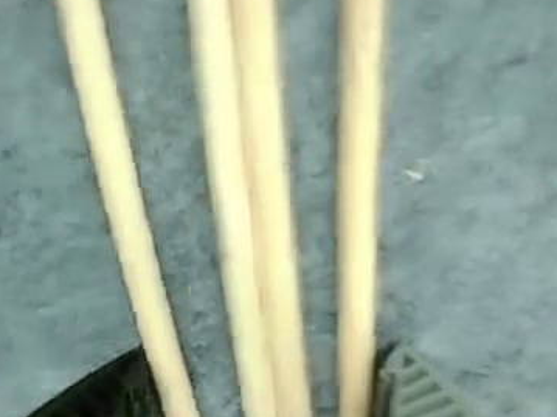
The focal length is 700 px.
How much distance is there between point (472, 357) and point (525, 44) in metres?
0.047

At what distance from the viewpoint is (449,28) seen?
0.312 feet

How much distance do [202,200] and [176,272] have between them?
0.038ft

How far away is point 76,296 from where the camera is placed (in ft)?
0.331

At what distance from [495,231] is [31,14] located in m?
0.070

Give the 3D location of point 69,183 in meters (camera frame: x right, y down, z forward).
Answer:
(-0.029, -0.004, 0.095)

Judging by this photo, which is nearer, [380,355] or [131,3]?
[131,3]

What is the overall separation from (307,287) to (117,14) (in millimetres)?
47

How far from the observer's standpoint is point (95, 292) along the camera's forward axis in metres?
0.101

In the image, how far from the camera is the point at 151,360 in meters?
0.105

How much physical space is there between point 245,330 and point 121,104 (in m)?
0.038

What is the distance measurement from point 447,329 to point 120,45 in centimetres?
6.4

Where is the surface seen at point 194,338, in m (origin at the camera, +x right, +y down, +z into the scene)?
(-0.013, 0.020, 0.106)

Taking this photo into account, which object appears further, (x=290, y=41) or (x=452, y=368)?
(x=452, y=368)

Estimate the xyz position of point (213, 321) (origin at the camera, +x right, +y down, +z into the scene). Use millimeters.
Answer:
(-10, 17, 105)

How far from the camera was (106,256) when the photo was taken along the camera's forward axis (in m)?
0.099

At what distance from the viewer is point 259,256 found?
0.102 meters

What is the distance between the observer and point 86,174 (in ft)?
0.312

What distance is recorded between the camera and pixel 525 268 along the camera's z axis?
10.8cm

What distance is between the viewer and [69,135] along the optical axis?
9.3cm
